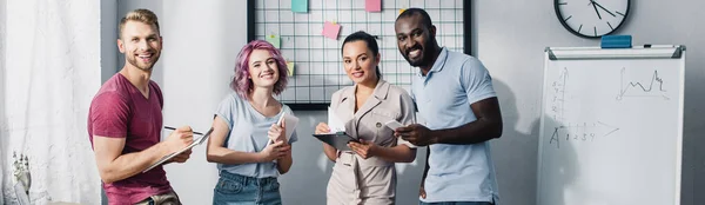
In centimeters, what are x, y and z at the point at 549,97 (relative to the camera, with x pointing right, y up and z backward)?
(80, 2, -295)

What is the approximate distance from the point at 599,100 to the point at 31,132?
2.17 meters

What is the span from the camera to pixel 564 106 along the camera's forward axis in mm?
2916

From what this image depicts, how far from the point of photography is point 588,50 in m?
2.88

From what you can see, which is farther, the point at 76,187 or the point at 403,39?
the point at 76,187

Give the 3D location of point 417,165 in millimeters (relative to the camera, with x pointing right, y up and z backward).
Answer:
(292, -281, -3248)

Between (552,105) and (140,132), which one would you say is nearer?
(140,132)

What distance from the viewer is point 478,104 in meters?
2.27

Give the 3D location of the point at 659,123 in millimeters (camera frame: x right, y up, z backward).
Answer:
(1197, -80, -2826)

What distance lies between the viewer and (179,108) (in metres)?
3.26

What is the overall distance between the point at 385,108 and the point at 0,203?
4.38ft

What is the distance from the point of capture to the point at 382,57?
10.6 feet

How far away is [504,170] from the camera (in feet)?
10.7

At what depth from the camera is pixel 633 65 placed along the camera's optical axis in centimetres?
286

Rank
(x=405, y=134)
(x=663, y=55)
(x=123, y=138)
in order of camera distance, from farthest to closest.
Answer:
(x=663, y=55) → (x=405, y=134) → (x=123, y=138)

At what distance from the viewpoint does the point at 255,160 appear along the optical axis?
2.51 meters

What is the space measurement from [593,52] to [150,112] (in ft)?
5.79

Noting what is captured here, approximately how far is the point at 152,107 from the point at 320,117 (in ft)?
4.27

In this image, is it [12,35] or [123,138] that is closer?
[123,138]

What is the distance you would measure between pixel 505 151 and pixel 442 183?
3.29 ft

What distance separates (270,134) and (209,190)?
891 mm

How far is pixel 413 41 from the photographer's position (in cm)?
238

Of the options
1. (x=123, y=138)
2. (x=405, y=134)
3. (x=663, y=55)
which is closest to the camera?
(x=123, y=138)
